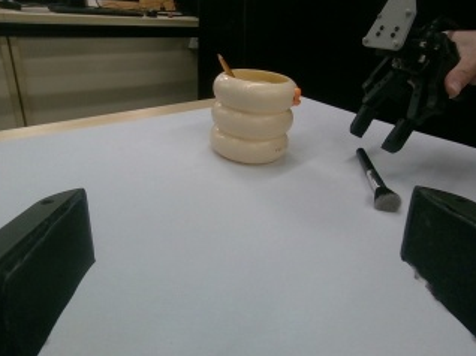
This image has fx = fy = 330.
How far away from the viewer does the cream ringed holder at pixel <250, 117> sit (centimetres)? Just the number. 37.0
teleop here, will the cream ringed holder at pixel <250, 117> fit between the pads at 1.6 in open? no
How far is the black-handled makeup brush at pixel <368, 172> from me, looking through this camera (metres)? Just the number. 0.390
